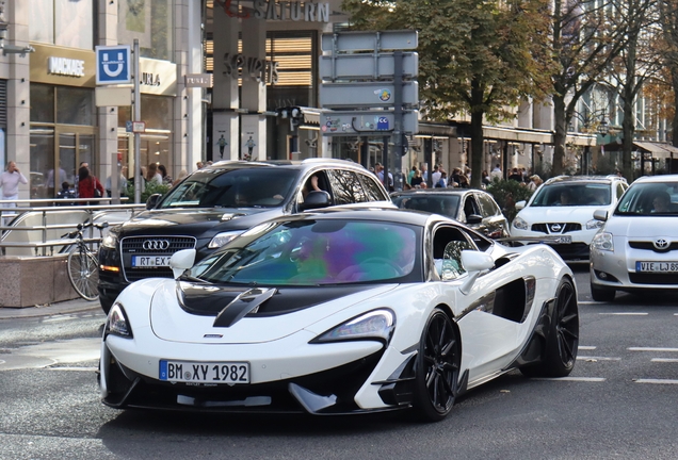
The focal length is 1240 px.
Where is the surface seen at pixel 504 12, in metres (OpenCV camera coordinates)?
(4.56, -6.00, 34.06)

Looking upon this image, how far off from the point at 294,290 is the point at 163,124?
29.3m

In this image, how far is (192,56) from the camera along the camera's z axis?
36188 millimetres

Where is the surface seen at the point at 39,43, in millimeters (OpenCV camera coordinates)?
(-7071, -4424, 29281)

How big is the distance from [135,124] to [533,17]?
16168 mm

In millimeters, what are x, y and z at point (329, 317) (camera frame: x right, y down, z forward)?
(-46, 451, 6344)

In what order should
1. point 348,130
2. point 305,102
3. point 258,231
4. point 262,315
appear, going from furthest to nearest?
1. point 305,102
2. point 348,130
3. point 258,231
4. point 262,315

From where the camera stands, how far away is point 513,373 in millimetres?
8922

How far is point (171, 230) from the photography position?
1181 centimetres

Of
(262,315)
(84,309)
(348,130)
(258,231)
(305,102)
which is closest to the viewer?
(262,315)

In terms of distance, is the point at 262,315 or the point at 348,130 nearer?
the point at 262,315

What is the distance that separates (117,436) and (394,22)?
28.4 m

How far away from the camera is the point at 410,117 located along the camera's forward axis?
23312mm

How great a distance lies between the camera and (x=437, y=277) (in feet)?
23.5

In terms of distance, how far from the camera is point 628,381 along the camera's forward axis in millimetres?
8422

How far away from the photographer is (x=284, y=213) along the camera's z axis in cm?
1282

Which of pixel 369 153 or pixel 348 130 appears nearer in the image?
pixel 348 130

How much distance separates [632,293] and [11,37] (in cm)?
1759

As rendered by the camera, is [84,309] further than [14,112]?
No

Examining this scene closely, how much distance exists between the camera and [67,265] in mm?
15016

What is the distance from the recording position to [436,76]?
33.6m

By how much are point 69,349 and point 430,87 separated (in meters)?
24.6

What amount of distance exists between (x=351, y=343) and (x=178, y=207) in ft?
24.0
